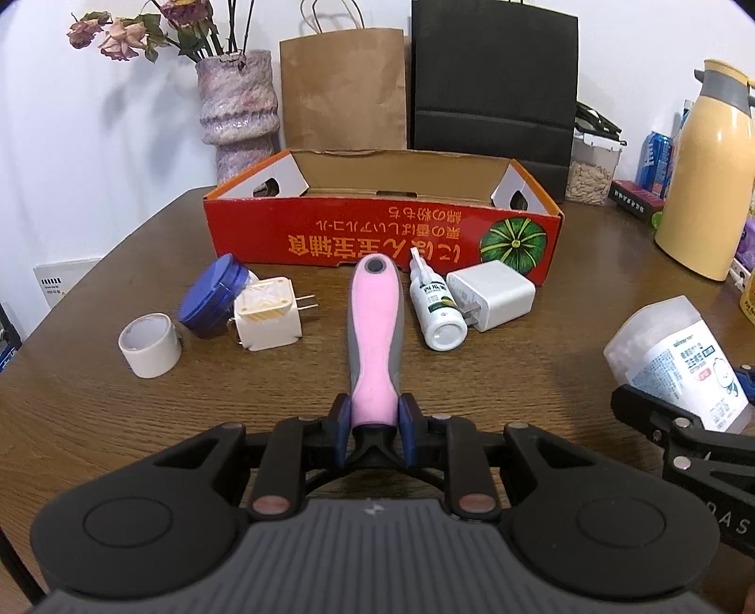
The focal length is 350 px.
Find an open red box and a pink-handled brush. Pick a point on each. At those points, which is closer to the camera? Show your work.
Open red box: at (377, 235), depth ≈ 28.8 cm
Pink-handled brush: at (376, 330), depth ≈ 15.3 cm
Compare the depths: 15.3 < 28.8
Closer: pink-handled brush
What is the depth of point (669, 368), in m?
0.11
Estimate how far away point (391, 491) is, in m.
0.15
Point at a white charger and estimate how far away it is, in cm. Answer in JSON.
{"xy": [493, 294], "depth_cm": 23.2}
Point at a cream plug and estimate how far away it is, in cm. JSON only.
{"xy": [267, 313], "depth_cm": 21.6}
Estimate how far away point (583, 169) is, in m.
0.47
